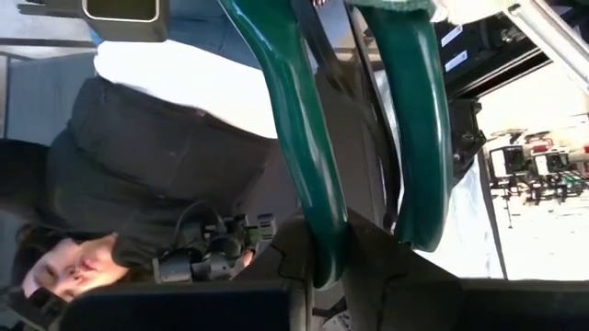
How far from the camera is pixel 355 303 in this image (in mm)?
77

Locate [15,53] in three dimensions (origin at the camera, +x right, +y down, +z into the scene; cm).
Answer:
(-166.5, -65.6, 172.2)

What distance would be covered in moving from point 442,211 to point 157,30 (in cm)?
20.9

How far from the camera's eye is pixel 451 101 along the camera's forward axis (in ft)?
1.716

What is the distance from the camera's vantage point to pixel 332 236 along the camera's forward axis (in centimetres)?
8.2

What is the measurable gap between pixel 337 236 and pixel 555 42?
340 mm

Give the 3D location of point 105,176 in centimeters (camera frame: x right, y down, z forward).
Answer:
(-37.3, 1.9, 56.6)

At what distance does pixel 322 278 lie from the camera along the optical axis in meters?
0.085

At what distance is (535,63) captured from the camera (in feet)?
1.367

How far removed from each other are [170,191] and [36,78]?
189.3cm

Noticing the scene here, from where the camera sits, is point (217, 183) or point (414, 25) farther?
point (217, 183)

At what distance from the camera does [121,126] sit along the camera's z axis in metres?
0.538

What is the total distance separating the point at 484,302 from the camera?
35 millimetres

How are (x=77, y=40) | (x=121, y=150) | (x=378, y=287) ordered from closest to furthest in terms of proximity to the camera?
(x=378, y=287), (x=121, y=150), (x=77, y=40)

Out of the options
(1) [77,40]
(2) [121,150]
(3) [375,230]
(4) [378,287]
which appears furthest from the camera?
(1) [77,40]

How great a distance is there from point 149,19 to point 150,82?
33.6 cm

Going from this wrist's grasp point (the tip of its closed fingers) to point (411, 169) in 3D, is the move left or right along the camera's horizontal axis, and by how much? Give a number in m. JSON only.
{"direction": "right", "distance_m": 0.020}

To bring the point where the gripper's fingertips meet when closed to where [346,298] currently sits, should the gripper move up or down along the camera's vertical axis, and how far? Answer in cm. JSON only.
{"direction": "down", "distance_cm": 1.9}

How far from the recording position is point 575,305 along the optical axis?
0.117ft

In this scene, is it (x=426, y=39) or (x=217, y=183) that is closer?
(x=426, y=39)

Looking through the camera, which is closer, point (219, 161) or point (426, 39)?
point (426, 39)

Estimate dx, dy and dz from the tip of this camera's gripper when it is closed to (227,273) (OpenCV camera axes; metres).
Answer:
(-0.112, 0.134, 0.311)

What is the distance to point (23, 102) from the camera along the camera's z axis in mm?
1741

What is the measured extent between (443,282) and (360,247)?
3.3cm

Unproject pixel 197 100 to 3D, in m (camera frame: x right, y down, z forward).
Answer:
(-0.175, -0.112, 0.508)

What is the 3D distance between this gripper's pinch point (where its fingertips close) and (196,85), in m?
0.453

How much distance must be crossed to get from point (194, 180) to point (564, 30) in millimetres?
549
